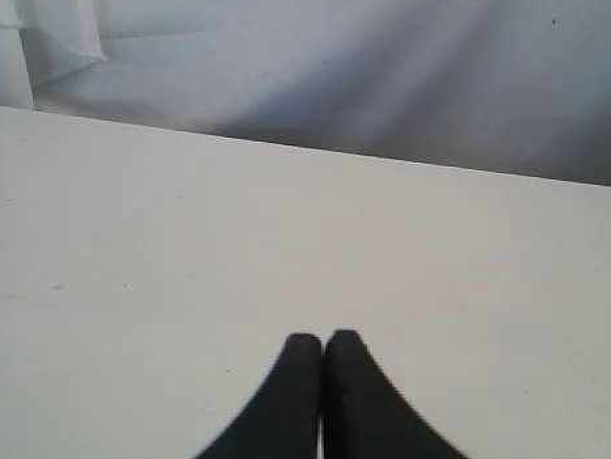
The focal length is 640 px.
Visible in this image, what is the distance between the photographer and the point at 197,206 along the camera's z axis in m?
0.556

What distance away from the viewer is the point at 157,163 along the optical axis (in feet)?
2.030

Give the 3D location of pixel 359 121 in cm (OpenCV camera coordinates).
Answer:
(7.1, -14.0, 83.5)

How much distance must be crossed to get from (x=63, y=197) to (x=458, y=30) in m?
0.503

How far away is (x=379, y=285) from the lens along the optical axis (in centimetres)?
48.6

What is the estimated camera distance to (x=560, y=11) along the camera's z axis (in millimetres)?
780

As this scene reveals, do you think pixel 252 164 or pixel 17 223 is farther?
pixel 252 164

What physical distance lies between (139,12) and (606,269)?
585 millimetres

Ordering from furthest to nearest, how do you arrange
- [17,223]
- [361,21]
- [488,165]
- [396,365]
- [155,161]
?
1. [488,165]
2. [361,21]
3. [155,161]
4. [17,223]
5. [396,365]

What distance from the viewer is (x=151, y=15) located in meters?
0.778

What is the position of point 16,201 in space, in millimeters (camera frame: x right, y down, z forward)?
(-233, -23, 529)

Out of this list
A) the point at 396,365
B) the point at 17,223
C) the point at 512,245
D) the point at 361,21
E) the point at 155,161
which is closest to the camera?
the point at 396,365

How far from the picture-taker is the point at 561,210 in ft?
2.073

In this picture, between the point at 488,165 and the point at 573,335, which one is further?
the point at 488,165

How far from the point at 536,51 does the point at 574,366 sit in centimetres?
49.9

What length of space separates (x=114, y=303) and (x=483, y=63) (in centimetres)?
57.4

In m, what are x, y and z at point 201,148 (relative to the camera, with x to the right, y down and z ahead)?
(-0.105, -0.082, 0.656)

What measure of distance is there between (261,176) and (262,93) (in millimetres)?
228

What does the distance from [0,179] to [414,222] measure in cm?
35.9

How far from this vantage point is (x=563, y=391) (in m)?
0.407

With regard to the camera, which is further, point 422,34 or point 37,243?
point 422,34

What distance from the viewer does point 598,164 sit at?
890 millimetres

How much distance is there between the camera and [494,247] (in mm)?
554
